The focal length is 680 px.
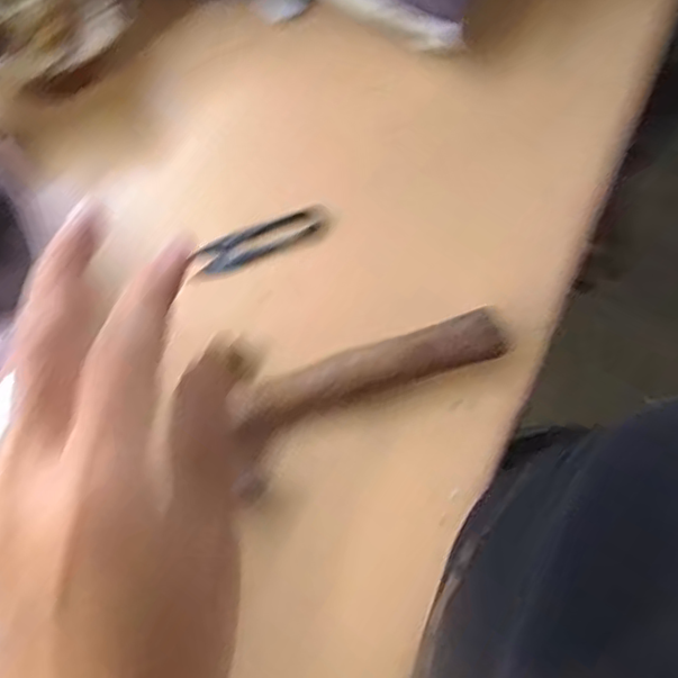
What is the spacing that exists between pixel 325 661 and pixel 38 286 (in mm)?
344

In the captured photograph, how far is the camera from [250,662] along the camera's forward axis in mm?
426

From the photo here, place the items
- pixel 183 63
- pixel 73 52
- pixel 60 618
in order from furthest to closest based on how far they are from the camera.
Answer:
pixel 183 63
pixel 73 52
pixel 60 618

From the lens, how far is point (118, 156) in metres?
0.538

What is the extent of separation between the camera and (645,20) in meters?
0.591

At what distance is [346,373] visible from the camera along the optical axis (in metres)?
0.457

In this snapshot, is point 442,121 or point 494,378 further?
point 442,121

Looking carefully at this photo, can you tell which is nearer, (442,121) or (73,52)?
(73,52)

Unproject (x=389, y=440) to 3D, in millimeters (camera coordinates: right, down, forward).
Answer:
(30, 63, 470)

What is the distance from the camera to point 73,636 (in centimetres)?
14.9

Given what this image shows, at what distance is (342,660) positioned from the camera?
0.443m

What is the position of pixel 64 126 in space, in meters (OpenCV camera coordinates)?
(-0.222, -0.172, 0.514)

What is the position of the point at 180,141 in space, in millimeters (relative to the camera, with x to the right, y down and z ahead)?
(-133, -167, 546)

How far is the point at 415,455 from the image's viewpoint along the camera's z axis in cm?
47.3

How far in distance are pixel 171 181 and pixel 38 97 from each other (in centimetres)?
12.5

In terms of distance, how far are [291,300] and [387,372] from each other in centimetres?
8.5

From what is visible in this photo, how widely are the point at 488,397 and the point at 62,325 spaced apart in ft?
1.162

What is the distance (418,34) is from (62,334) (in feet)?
1.410

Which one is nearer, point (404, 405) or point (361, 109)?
point (404, 405)

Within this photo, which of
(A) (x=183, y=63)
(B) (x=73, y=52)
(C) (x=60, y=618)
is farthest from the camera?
(A) (x=183, y=63)

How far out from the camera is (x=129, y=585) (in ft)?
0.502

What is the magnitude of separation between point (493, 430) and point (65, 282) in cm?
35.9

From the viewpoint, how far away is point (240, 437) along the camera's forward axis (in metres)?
0.436
